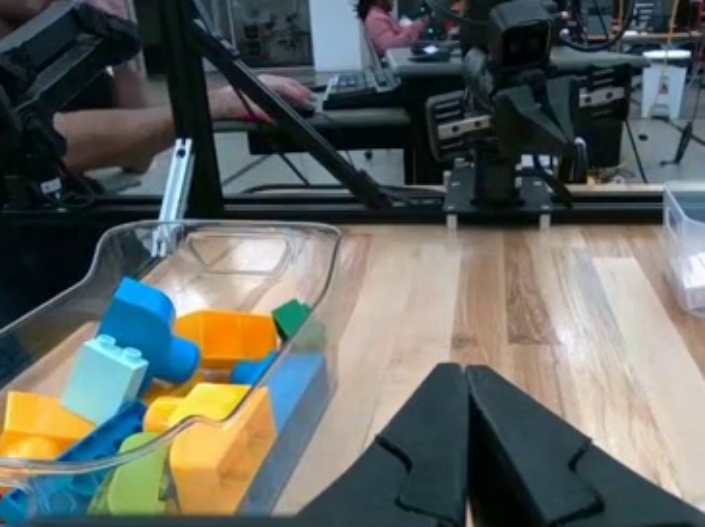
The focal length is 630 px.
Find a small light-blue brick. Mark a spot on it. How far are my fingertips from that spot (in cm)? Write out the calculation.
Where the fingertips would meet: at (467, 391), depth ≈ 10.9 cm
Small light-blue brick: at (111, 367), depth ≈ 32.4 cm
Forward = object depth - fingertip depth = 32.4 - 10.9 = 21.5 cm
Right of the fingertips ≈ -16.4 cm
Down from the fingertips ≈ 2.5 cm
Distance = √(forward² + right² + down²) = √(21.5² + (-16.4)² + 2.5²) = 27.2 cm
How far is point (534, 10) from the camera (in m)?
0.52
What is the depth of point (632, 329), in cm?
49.9
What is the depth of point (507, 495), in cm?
7.5
